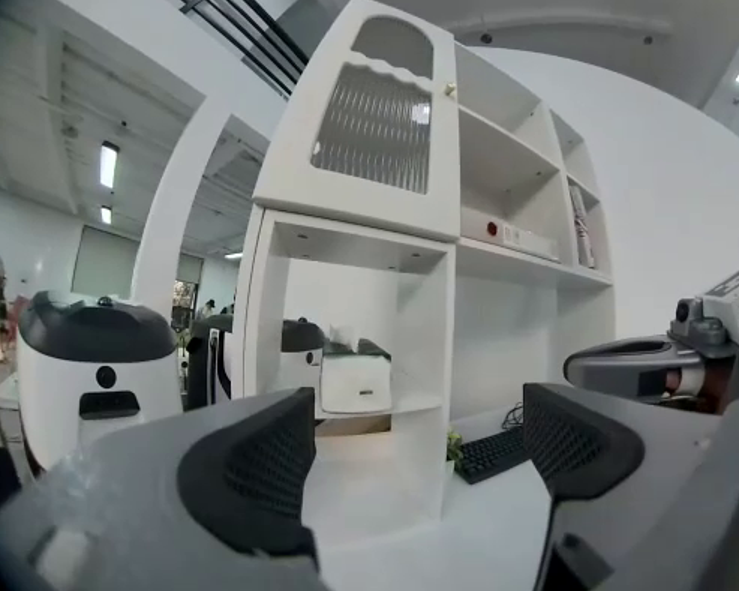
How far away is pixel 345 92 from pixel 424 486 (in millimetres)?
695

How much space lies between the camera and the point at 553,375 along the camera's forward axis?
70.5cm

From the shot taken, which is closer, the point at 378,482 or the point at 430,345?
the point at 430,345

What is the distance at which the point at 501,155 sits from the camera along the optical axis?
47.1 centimetres

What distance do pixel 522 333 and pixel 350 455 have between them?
79.9 cm

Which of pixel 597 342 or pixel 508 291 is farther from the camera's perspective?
pixel 508 291

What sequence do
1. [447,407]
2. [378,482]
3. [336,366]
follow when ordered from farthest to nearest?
1. [378,482]
2. [447,407]
3. [336,366]

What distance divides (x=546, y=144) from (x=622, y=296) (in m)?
0.587

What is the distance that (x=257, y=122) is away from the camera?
1.393 metres

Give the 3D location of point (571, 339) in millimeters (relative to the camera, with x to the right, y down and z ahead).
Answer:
(759, 186, 647)

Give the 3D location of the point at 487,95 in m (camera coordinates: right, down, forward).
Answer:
(0.363, -0.672, 0.522)

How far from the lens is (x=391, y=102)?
1.048 ft

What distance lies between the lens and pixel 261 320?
28.3 cm

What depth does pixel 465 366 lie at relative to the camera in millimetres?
929

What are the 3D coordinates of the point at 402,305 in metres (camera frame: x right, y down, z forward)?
(0.073, 0.022, 0.500)

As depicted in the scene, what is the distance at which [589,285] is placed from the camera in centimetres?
54.7

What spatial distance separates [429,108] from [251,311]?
0.446 metres

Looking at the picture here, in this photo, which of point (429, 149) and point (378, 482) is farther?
point (378, 482)

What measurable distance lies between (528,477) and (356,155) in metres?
0.738

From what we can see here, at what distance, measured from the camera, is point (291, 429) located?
0.238 feet

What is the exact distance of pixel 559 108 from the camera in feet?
2.263

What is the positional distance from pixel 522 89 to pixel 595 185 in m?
0.450

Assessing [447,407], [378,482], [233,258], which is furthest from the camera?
[233,258]
